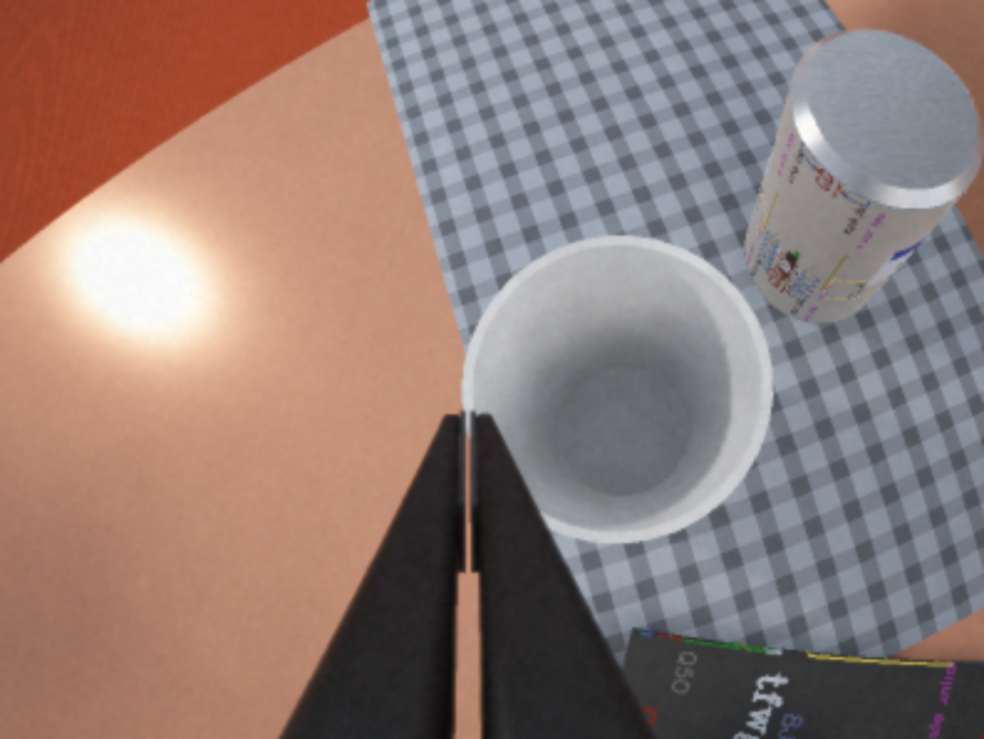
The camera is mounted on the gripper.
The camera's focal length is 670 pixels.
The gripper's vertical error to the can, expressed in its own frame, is 0.050 m up.
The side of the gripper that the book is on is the right.
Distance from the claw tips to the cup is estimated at 0.162 m.
